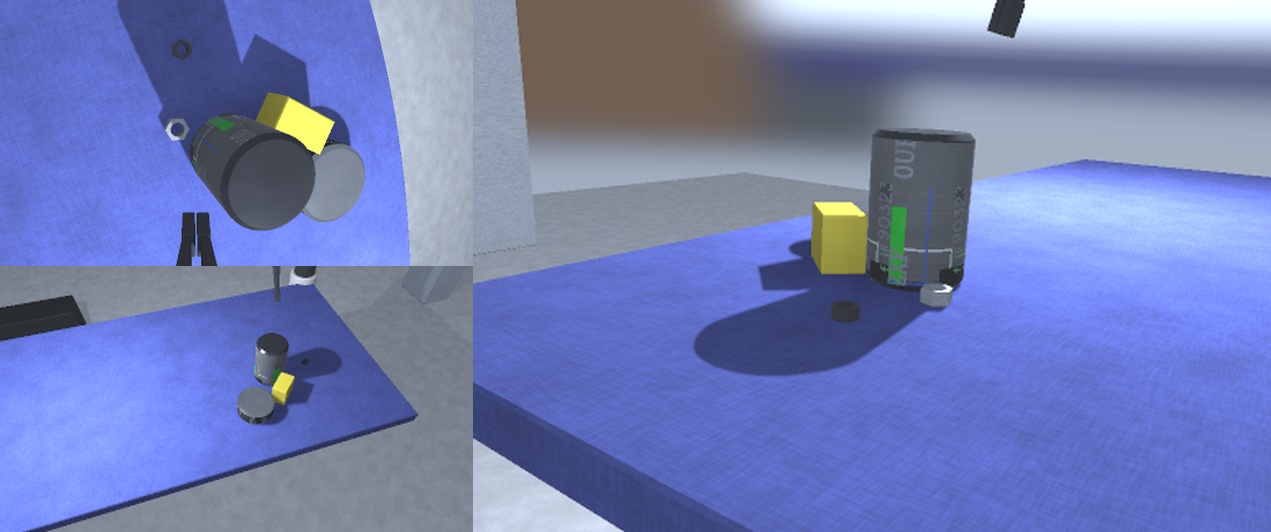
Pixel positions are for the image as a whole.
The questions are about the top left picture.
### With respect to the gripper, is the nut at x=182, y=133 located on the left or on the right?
left

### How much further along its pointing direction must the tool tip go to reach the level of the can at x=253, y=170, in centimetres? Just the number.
7.2

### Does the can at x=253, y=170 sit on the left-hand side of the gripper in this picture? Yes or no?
no

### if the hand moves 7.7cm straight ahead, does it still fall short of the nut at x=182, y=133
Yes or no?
yes

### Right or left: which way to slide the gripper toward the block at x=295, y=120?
right

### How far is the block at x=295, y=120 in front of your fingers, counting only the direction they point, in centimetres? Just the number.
15.1

